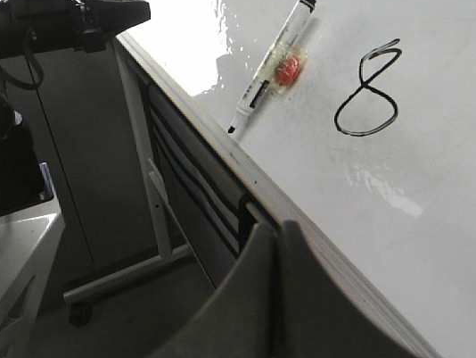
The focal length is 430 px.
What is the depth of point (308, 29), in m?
0.401
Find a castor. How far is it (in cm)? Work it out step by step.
Position in the image: (80, 312)
Opposite edges: (69, 314), (92, 314)
Span in the image = 92 − 69 = 23 px
True span ≈ 6.6 cm
Depth = focal length × true span ÷ span in the image = 430 × 6.6 ÷ 23 = 123.4 cm
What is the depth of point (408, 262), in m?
0.258
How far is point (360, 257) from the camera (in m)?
0.280
